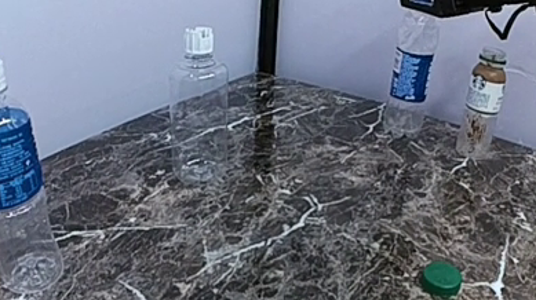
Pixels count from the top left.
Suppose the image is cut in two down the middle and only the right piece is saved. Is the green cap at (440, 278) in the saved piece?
yes
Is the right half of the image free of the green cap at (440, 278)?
no
